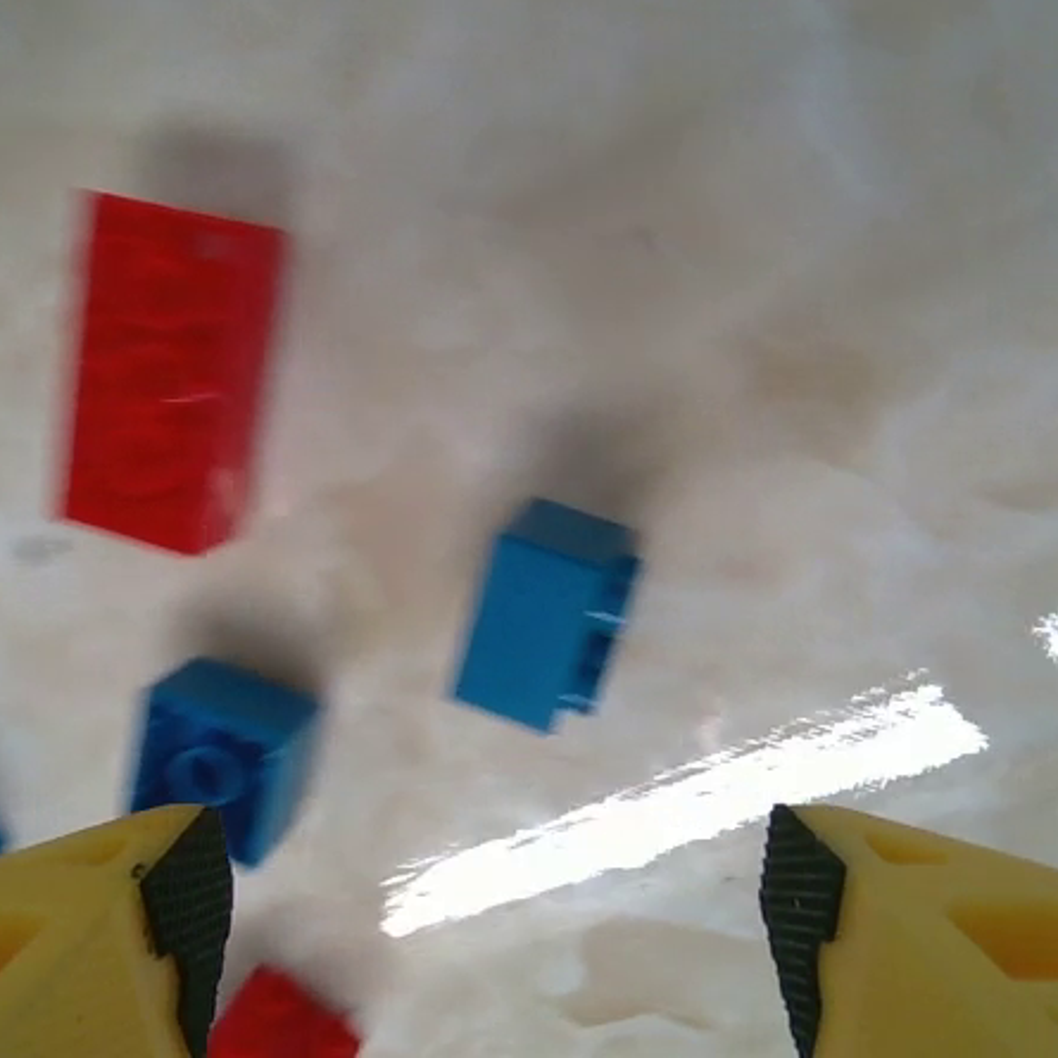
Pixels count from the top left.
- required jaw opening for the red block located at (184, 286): 3.5 centimetres
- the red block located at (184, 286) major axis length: 6.3 centimetres
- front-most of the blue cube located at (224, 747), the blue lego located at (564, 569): The blue lego
